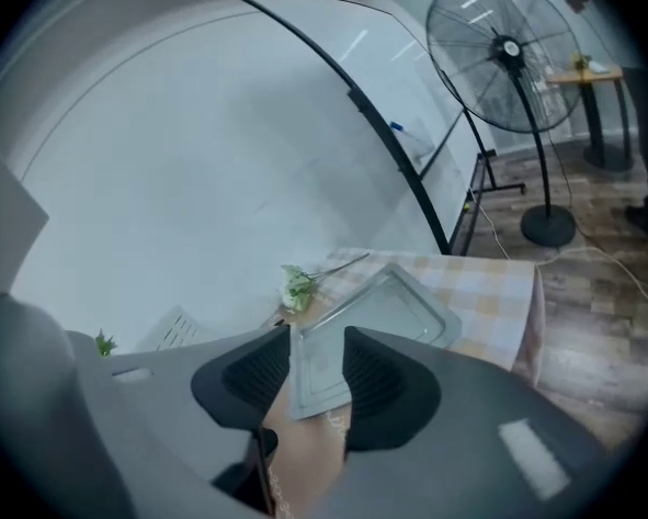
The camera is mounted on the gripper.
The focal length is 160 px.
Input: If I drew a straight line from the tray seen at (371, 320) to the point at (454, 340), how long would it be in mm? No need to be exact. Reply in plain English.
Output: My estimate is 149 millimetres.
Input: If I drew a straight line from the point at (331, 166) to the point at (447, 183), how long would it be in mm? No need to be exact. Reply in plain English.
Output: My estimate is 1019 millimetres.
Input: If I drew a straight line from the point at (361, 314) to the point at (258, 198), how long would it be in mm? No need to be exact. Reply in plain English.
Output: My estimate is 482 millimetres.
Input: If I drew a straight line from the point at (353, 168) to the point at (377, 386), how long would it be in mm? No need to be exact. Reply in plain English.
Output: My estimate is 770 millimetres.
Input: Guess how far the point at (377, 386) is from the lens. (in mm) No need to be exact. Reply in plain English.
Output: The camera is 73 millimetres from the point at (377, 386).
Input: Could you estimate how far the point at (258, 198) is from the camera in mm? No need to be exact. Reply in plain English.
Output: About 522 millimetres from the camera.
